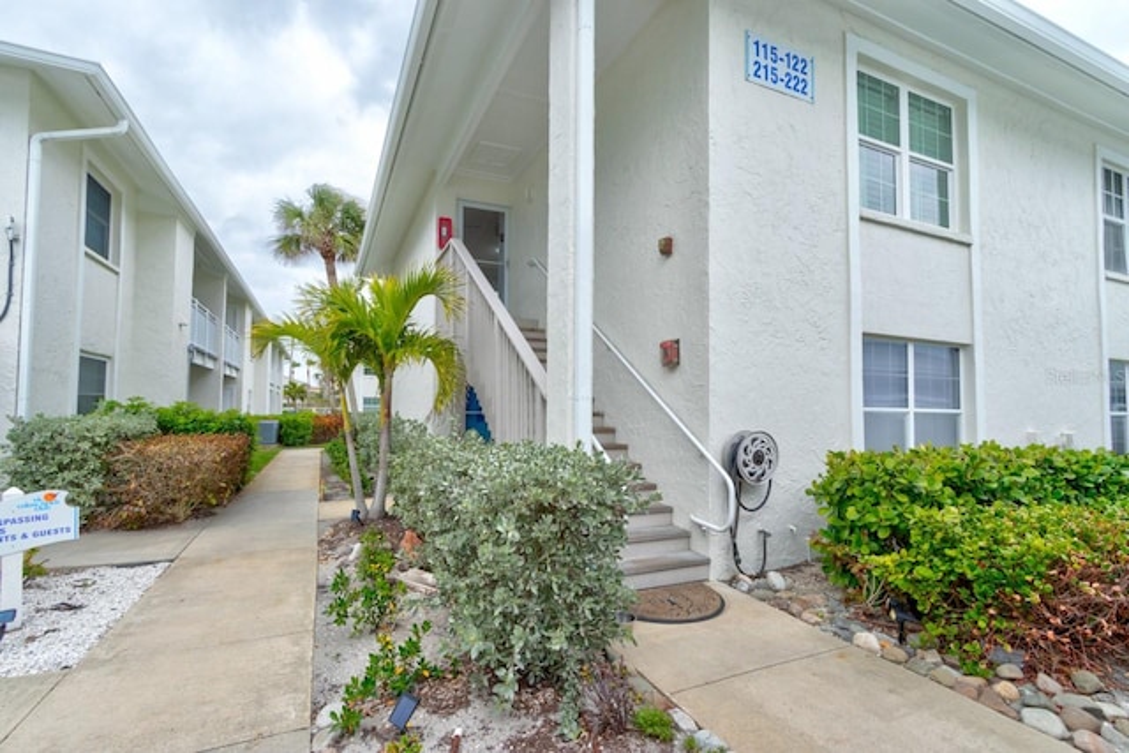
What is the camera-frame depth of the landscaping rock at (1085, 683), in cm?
274.6
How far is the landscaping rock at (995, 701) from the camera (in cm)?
263.7
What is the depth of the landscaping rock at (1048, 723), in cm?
246.1
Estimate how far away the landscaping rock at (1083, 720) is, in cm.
247.7
